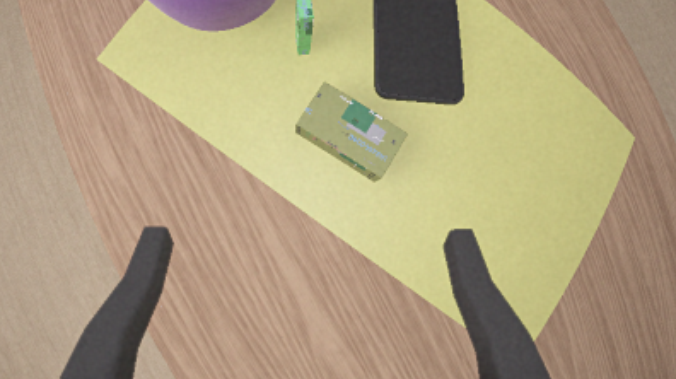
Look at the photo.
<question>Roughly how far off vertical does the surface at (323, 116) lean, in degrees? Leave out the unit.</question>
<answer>90</answer>
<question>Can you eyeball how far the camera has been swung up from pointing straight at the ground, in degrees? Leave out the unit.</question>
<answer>8</answer>
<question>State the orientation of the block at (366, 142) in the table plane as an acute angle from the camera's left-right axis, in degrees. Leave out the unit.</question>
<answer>32</answer>
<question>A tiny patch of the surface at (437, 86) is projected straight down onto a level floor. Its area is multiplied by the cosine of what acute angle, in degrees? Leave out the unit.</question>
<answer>0</answer>
